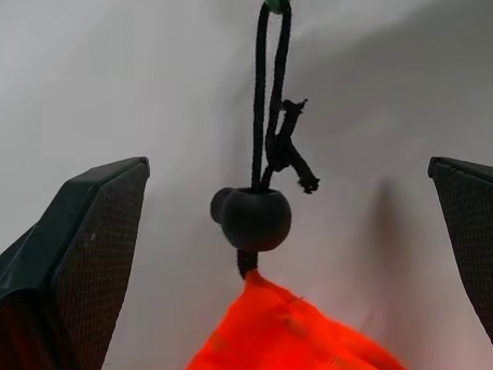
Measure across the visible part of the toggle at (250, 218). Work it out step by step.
True span ≈ 1.5 cm
Edge pixels: (250, 189), (250, 251)
Apparent span = 251 − 189 = 62 px
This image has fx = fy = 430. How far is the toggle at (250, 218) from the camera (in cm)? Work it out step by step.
Distance from the camera = focal length × true span / apparent span = 430 × 1.5 / 62 = 10.4 cm
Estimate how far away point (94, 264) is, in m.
0.069
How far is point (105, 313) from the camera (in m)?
0.073
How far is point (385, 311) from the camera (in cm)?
11.2
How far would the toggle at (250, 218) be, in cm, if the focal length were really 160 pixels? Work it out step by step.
Distance from the camera = focal length × true span / apparent span = 160 × 1.5 / 62 = 3.9 cm
